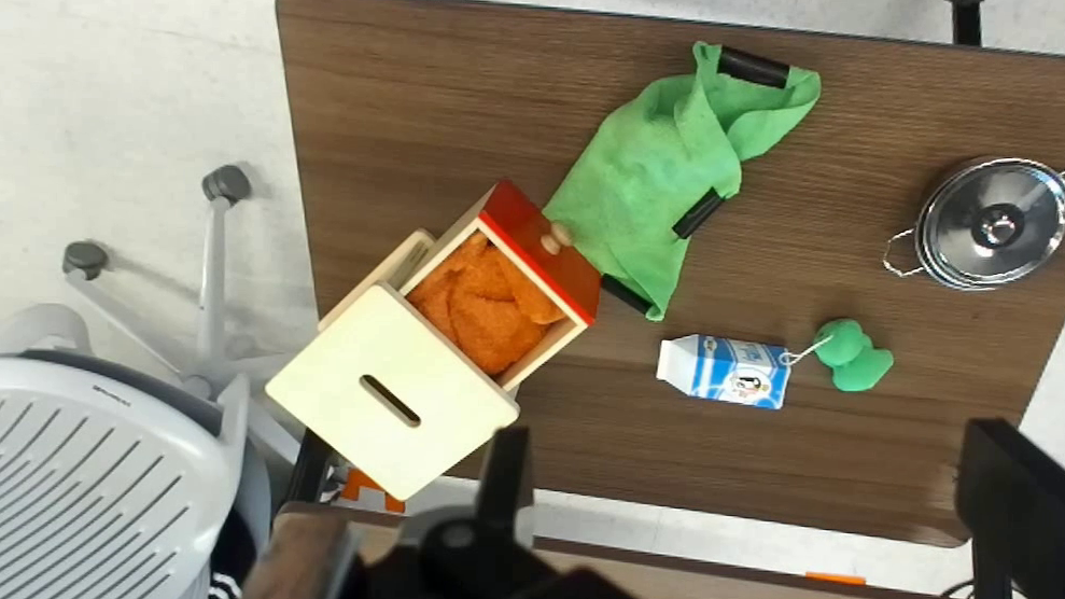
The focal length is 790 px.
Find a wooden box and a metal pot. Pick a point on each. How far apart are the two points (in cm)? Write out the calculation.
Wooden box: at (383, 388), depth ≈ 65.5 cm
Metal pot: at (1000, 210), depth ≈ 56.9 cm
Gap across the image ≈ 48.8 cm
Depth gap = 65.5 - 56.9 = 8.6 cm
Distance = √(gap across the image² + depth gap²) = √(48.8² + 8.6²) = 49.6 cm
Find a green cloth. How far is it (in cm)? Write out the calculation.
Location: (704, 121)
Edges: (614, 111), (732, 196)
Size in pixels = √((732 - 614)² + (196 - 111)²) = 145 px
Actual size ≈ 10.8 cm
Depth = focal length · actual size / size in pixels = 790 · 10.8 / 145 = 58.8 cm
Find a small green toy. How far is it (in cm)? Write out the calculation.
Location: (843, 347)
Edges: (819, 329), (877, 382)
Size in pixels = √((877 - 819)² + (382 - 329)²) = 79 px
Actual size ≈ 6.5 cm
Depth = focal length · actual size / size in pixels = 790 · 6.5 / 79 = 65.0 cm
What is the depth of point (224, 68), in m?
1.36
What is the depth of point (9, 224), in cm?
159.5
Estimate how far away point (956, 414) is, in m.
0.69
